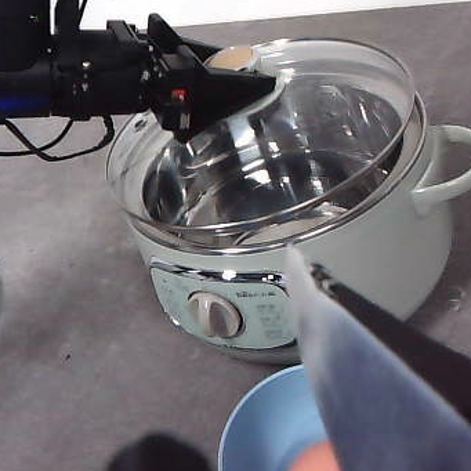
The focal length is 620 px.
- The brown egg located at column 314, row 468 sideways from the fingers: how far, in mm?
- Right: 97 millimeters.
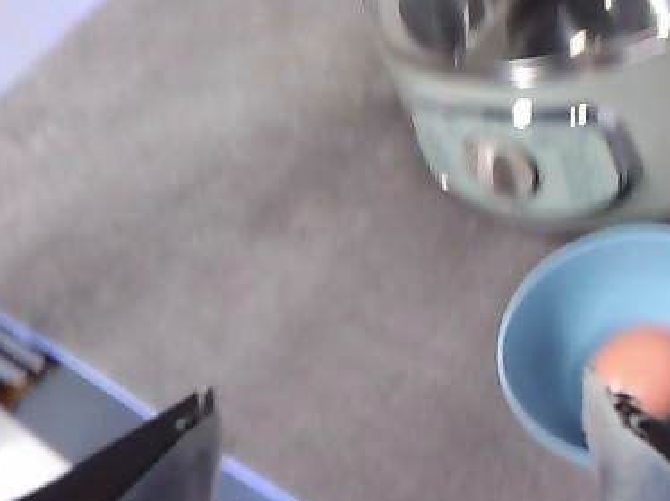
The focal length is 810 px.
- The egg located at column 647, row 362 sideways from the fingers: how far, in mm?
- Right: 106 millimeters.
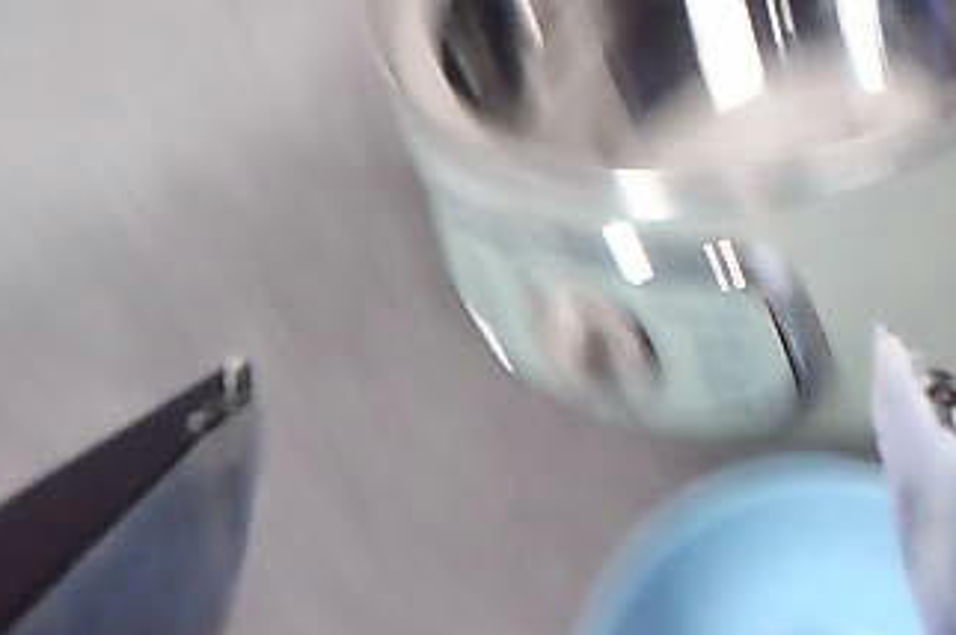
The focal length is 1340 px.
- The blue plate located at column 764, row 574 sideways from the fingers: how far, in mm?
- Right: 53 millimeters.
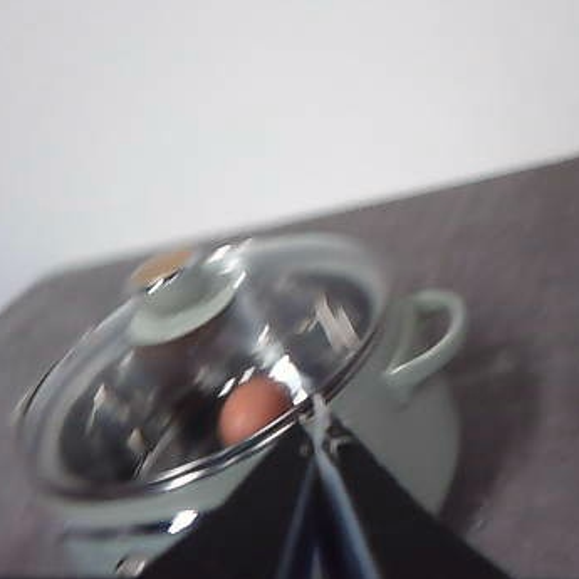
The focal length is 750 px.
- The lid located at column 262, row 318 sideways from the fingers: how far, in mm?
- Left: 38 millimeters.
